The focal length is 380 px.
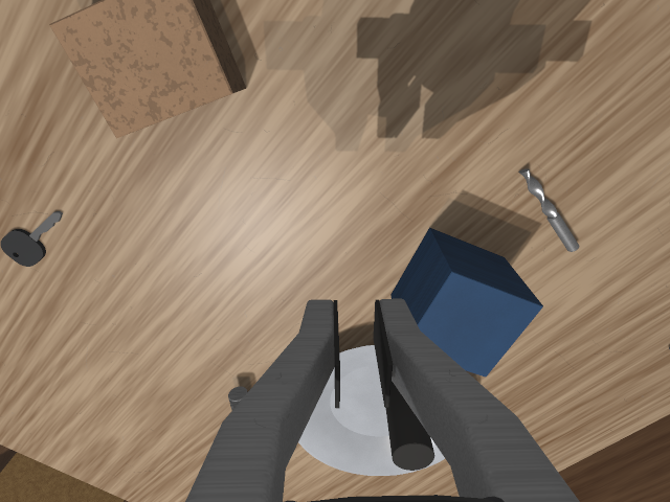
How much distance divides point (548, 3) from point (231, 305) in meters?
0.271

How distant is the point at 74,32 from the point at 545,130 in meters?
0.255

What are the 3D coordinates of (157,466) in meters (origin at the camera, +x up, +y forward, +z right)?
(-0.216, 0.383, -0.178)

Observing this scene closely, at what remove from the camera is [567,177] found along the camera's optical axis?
9.50 inches

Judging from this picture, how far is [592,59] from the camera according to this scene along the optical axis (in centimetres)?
21.1

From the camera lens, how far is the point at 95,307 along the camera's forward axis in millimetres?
293

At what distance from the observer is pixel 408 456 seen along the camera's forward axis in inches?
10.64

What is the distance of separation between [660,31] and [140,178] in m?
0.310

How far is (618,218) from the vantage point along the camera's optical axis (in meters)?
0.254

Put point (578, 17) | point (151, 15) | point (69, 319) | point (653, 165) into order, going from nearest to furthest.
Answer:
point (151, 15)
point (578, 17)
point (653, 165)
point (69, 319)

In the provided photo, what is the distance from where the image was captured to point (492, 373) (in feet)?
1.046

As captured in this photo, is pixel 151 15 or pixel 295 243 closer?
pixel 151 15

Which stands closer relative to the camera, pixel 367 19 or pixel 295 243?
pixel 367 19

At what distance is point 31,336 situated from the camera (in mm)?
307

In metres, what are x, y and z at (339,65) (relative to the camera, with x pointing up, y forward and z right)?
(0.104, 0.214, 0.003)

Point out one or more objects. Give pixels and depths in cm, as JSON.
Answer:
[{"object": "cylinder", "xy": [407, 435], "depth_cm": 27.0}, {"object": "key", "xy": [28, 243], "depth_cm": 26.5}, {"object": "cube", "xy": [466, 300], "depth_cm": 21.4}, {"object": "box", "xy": [149, 59], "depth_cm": 18.4}]

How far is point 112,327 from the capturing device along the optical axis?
302mm

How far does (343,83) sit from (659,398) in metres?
0.371
